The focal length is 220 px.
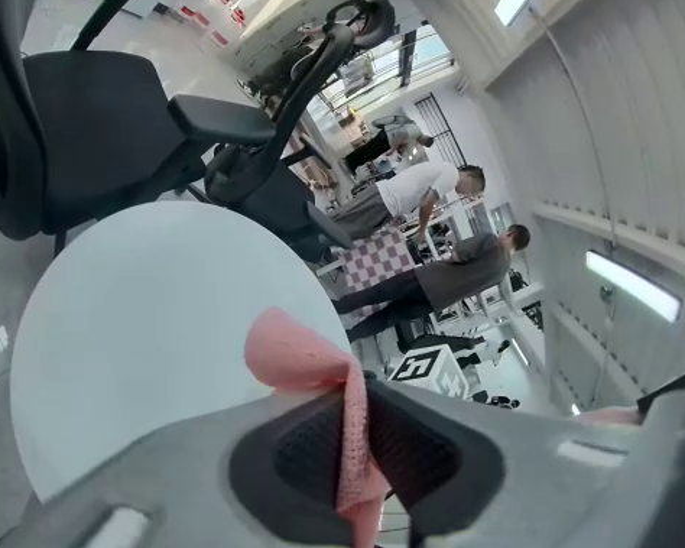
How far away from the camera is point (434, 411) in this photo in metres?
0.066

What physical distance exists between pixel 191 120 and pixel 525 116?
3592 mm

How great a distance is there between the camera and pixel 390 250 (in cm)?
159.2

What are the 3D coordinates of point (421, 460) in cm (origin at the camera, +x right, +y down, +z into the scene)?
(2.7, 6.7, 6.1)

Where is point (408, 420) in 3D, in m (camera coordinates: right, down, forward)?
(0.023, 0.054, 0.069)

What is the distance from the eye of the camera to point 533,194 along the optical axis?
2568mm

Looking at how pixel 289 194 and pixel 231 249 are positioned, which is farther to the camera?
pixel 289 194

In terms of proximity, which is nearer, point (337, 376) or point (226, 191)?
point (337, 376)

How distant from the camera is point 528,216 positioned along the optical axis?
2765 millimetres

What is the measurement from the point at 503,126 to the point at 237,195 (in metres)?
3.702

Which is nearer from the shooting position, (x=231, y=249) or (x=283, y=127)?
(x=231, y=249)

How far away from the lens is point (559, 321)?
8.924 feet

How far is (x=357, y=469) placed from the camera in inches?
3.27

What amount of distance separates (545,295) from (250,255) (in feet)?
15.320

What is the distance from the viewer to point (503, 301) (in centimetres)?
306.0

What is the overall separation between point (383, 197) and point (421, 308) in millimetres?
859

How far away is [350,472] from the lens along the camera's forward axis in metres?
0.082

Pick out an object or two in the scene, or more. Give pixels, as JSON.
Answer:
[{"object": "pink cloth", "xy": [320, 376]}]
